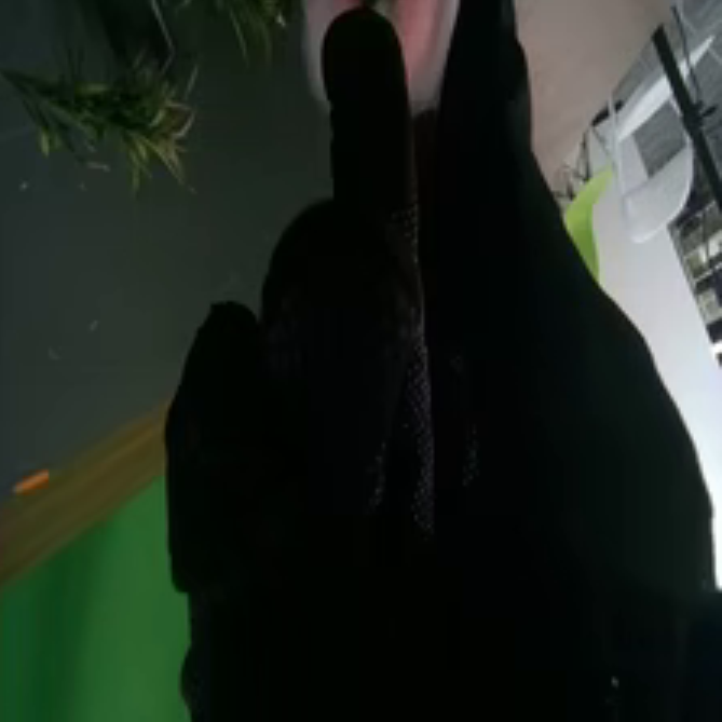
Camera distance of pixel <79, 529>, in metres?
0.353
So how far away from us is pixel <668, 182> in this picture, in metres?
1.835
Quick one: depth of pixel <140, 192>, in metres?
0.147
From the camera's point of view, is pixel <89, 293> more than 0.28 m away? (Y/N)
N.
Which is farther from the spot the photo was taken from, pixel <79, 212> or pixel <671, 286>?
pixel <671, 286>
Estimate the real-world distance between pixel <79, 529> and pixel <613, 280>. Give it in metres.
2.949
